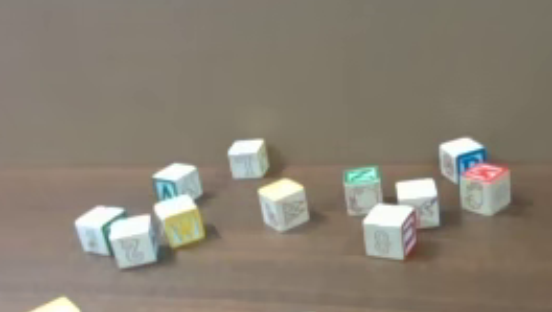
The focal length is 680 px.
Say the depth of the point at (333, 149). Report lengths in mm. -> 673 millimetres
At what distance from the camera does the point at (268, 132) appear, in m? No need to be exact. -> 0.69 metres
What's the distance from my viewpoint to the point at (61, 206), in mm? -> 701 millimetres
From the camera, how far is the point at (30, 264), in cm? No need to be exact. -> 59 centimetres
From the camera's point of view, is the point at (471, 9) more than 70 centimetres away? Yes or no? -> no
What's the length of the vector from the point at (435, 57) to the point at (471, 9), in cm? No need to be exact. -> 5 centimetres
